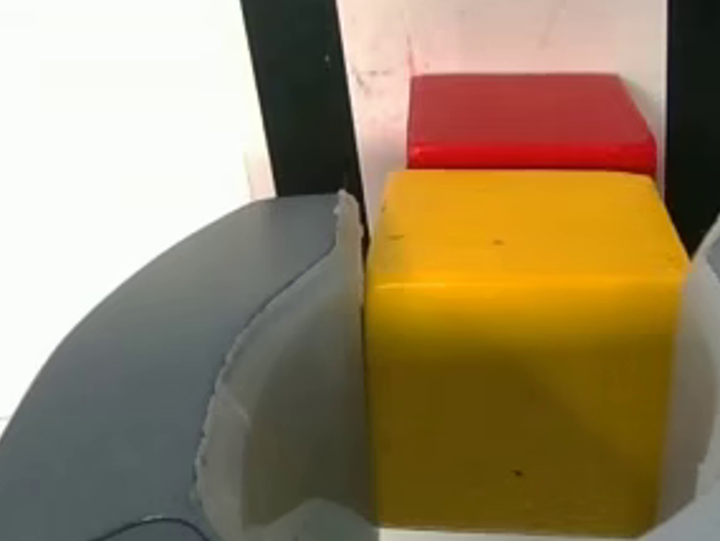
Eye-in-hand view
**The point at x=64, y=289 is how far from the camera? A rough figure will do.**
Around 22 centimeters.

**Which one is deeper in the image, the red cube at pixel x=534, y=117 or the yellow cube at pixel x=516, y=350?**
That's the red cube.

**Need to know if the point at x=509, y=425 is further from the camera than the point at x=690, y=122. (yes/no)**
no

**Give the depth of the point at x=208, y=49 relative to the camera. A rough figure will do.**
19 centimeters from the camera.

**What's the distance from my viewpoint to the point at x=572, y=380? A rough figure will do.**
Somewhere near 12 centimeters.

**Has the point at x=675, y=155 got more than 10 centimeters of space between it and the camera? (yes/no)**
yes

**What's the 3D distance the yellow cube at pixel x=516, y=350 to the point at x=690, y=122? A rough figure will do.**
Roughly 10 centimeters.

